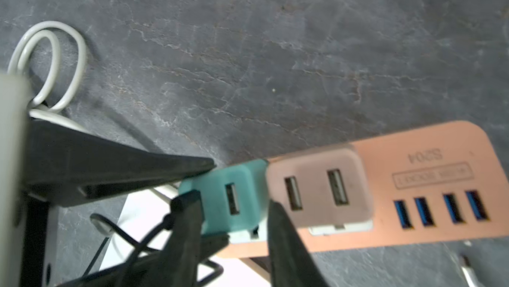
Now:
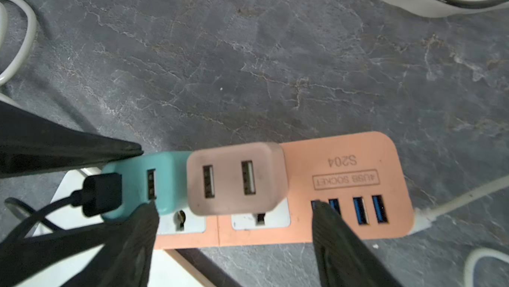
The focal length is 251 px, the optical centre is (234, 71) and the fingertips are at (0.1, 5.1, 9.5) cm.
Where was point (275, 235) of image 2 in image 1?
[358, 238]
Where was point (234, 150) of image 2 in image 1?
[317, 159]
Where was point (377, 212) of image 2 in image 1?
[473, 208]
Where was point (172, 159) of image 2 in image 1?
[249, 172]
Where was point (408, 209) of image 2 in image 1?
out of view
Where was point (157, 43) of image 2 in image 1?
[203, 51]
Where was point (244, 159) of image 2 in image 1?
[330, 168]
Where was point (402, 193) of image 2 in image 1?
[503, 187]
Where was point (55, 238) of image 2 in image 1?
[160, 263]
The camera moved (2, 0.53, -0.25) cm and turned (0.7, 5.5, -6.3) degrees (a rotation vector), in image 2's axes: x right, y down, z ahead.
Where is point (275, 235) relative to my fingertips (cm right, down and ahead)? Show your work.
Match in image 1: (358, 238)
Lens distortion: small
Corrected for the turn = (358, 238) rotated by (-0.7, -5.5, 6.3) degrees = (312, 247)
Shift in x = 312 - 275 = 37 px
Pixels from centre = 312 - 234 = 78 px
Depth = (focal length · move right - pixels from centre · move ahead) / shift = (251 · 2 - 78 · (-0.25)) / 37 = (502 - (-19.5)) / 37 = 521.5 / 37 = 14.1 cm
Right of the camera ≈ 2.3 cm
Down from the camera ≈ 8.6 cm
Offset = (right, down, depth) - fingertips = (2.3, 8.6, 14.1) - (0.1, 5.1, 9.5) = (2.2, 3.5, 4.6) cm
Would the fingertips close on that exact spot? no
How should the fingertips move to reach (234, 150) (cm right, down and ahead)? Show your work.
Match in image 1: (317, 159)
Lens distortion: small
Corrected for the turn = (317, 159) rotated by (-0.7, -5.5, 6.3) degrees = (281, 167)
Shift in x = 281 - 234 = 47 px
Pixels from centre = 281 - 234 = 47 px
Depth = (focal length · move right - pixels from centre · move ahead) / shift = (251 · 2 - 47 · (-0.25)) / 47 = (502 - (-11.75)) / 47 = 513.75 / 47 = 10.9 cm
Right of the camera ≈ 0.0 cm
Down from the camera ≈ 3.2 cm
Offset = (right, down, depth) - fingertips = (0.0, 3.2, 10.9) - (0.1, 5.1, 9.5) = (-0.1, -1.9, 1.4) cm
Would the fingertips close on that exact spot? no
